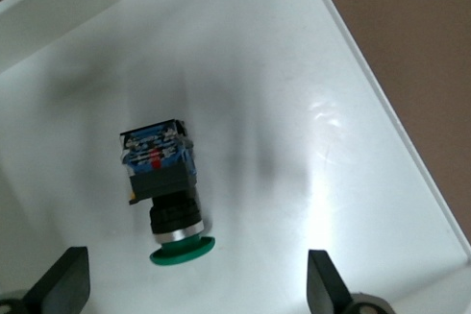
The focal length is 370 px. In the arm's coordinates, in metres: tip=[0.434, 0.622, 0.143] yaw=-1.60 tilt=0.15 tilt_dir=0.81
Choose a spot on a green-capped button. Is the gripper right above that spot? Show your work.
Green-capped button: at (163, 187)
Going straight down, the gripper lands at: (220, 216)
Error right in the image ≈ -0.028 m
Error up in the image ≈ 0.023 m
Image right, in the arm's axes = (cos(yaw), sin(yaw)) = (cos(-1.60), sin(-1.60)) = (-0.029, -1.000)
Image up, in the arm's axes = (-sin(yaw), cos(yaw)) = (1.000, -0.029)
Move = error right · image right + error up · image up = -0.028 · (-0.029, -1.000) + 0.023 · (1.000, -0.029) = (0.024, 0.027) m
New position = tip + move = (0.434, 0.622) + (0.024, 0.027) = (0.458, 0.649) m
Distance to move = √(0.024² + 0.027²) = 0.036 m
Lined up (within 0.02 m)? 0.036 ≥ 0.02, so no
